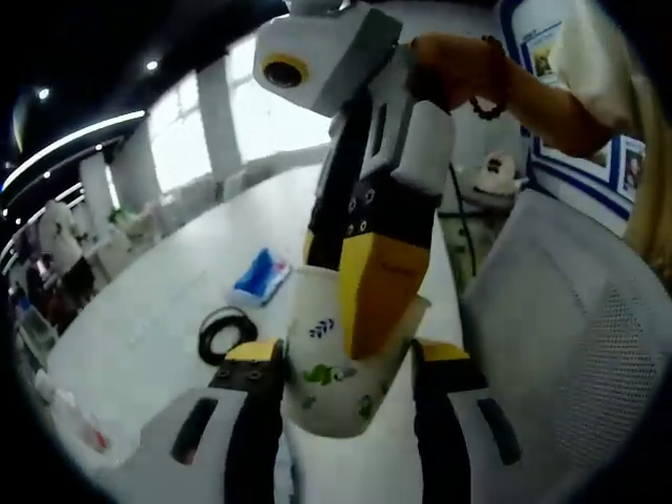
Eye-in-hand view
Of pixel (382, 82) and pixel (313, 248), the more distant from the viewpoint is pixel (313, 248).
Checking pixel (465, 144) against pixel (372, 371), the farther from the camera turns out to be pixel (465, 144).
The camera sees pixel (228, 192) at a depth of 1.29 m.
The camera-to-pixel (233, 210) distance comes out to 1.00 m.
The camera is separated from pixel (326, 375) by 0.08 m.
